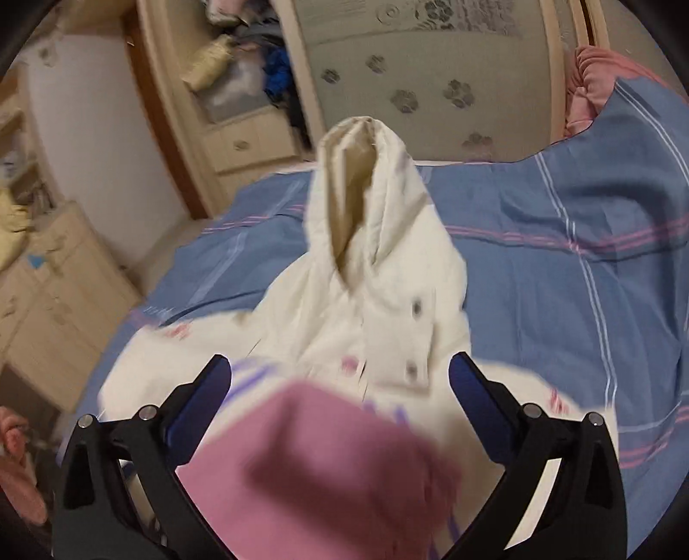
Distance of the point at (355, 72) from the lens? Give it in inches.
23.3 inches

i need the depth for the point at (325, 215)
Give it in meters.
0.270 meters

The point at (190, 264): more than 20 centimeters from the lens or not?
Yes

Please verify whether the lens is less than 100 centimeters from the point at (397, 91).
Yes

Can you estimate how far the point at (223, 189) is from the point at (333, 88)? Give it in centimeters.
70.2 centimeters

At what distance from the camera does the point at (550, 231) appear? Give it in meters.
0.349 meters

